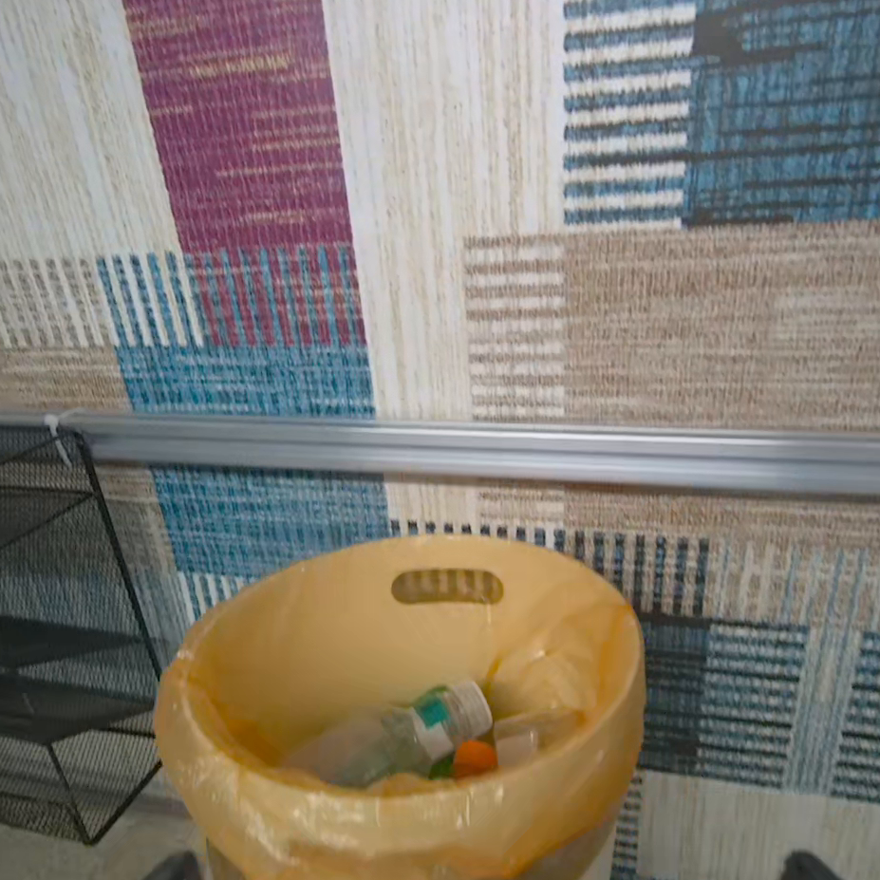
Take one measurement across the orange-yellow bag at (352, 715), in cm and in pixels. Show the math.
True size ≈ 24.0 cm
Opposite edges: (157, 704), (641, 732)
Apparent size = √((641 − 157)² + (732 − 704)²) = 485 px
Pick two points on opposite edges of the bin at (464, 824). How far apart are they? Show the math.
True size ≈ 18.8 cm
Opposite edges: (199, 824), (613, 824)
Apparent size = 613 − 199 = 414 px
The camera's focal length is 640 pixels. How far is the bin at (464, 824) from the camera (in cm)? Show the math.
Distance from the camera = focal length × true size / apparent size = 640 × 18.8 / 414 = 29.1 cm
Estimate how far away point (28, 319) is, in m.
0.508
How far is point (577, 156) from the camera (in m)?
0.374
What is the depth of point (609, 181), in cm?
37.6
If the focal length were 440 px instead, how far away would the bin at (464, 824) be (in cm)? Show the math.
Distance from the camera = focal length × true size / apparent size = 440 × 18.8 / 414 = 20.0 cm
